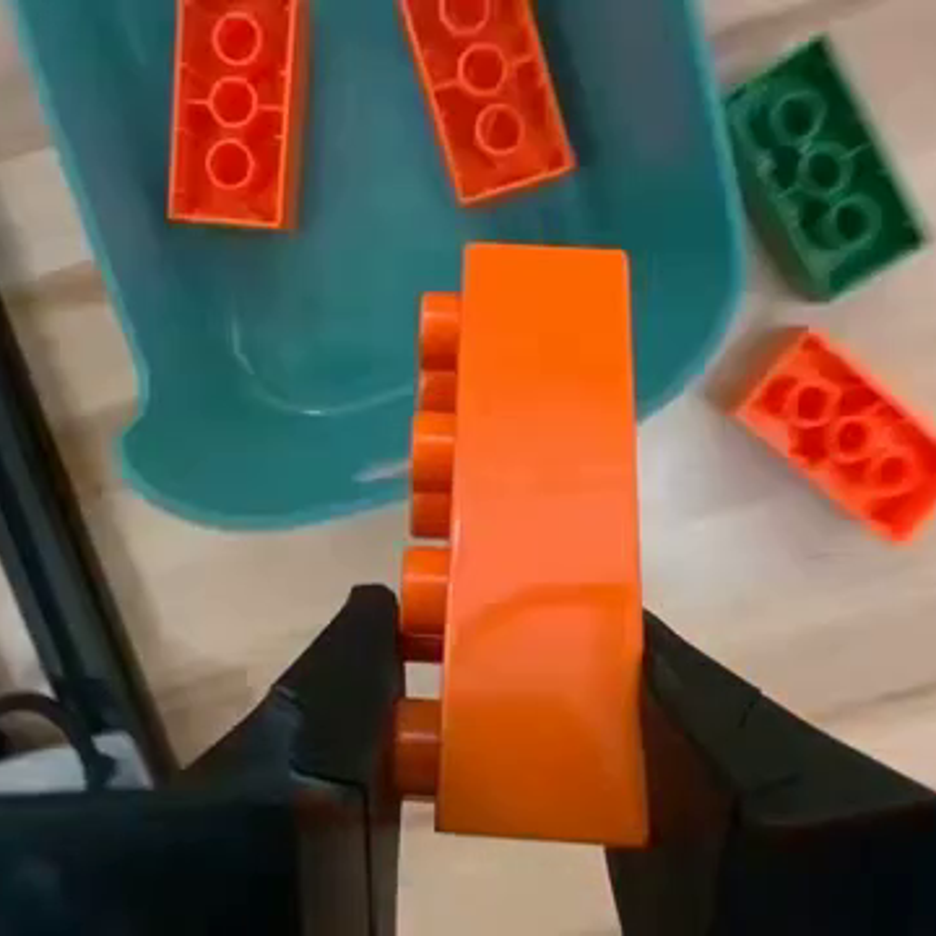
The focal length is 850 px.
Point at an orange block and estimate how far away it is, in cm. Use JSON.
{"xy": [542, 521], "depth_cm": 9.1}
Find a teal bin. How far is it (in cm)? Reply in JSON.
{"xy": [360, 414], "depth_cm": 25.4}
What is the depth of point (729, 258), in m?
0.175
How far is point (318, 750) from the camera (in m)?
0.065
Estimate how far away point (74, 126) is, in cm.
20.8
